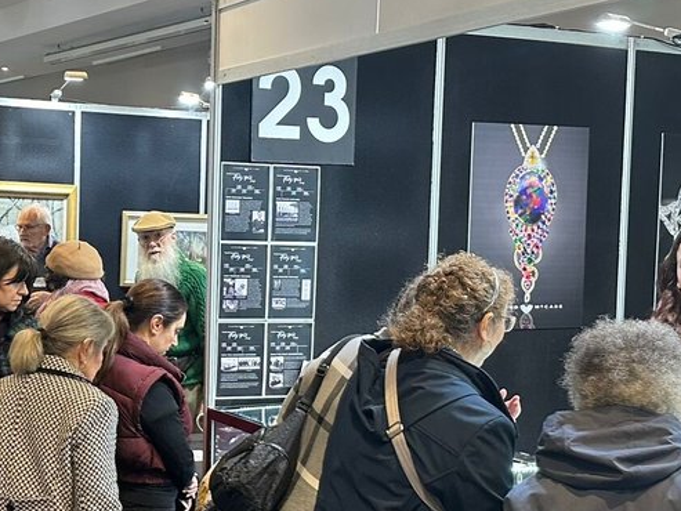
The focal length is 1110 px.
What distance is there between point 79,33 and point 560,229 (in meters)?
7.38

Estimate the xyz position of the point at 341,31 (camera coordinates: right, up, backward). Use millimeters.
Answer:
(-3, 614, -3151)

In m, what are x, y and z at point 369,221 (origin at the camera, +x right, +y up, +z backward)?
(0.10, 0.12, -4.05)

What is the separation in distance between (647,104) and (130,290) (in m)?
2.48

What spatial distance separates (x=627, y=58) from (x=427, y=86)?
0.97m

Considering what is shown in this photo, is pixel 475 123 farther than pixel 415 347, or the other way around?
pixel 475 123

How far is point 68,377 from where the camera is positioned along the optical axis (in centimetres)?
247

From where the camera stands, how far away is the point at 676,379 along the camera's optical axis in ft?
6.26

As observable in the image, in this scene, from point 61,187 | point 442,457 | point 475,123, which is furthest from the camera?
point 61,187

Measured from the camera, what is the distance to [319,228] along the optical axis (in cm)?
392

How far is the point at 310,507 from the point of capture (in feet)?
7.96

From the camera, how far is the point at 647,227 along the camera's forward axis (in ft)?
15.6

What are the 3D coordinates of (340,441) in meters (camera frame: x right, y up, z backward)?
(0.00, -0.37, -2.22)

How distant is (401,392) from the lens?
2.14 m

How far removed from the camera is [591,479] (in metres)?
1.81

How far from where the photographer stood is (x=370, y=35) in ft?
9.98

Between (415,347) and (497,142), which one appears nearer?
(415,347)

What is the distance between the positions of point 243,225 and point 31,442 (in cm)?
142

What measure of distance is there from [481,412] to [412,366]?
16cm

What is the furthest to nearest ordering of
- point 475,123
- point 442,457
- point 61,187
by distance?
point 61,187, point 475,123, point 442,457

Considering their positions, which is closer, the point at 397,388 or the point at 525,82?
the point at 397,388

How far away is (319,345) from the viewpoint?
3.93m

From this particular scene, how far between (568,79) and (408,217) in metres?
0.92
